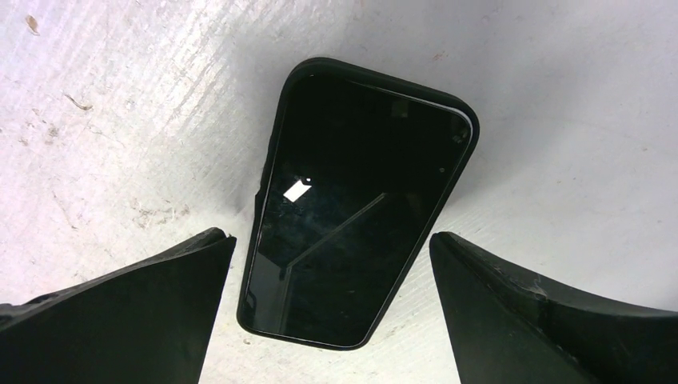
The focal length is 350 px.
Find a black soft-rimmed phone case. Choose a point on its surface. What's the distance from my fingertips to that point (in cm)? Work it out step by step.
Where the fingertips would meet: at (329, 234), depth ≈ 14.9 cm
Black soft-rimmed phone case: at (321, 66), depth ≈ 11.9 cm
Forward = object depth - fingertip depth = 11.9 - 14.9 = -3.0 cm
Right of the fingertips ≈ -0.2 cm
Down from the fingertips ≈ -6.1 cm
Distance = sqrt(forward^2 + right^2 + down^2) = sqrt((-3.0)^2 + (-0.2)^2 + (-6.1)^2) = 6.8 cm
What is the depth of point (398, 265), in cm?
16.7
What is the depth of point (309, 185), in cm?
14.4
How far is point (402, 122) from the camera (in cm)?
12.9
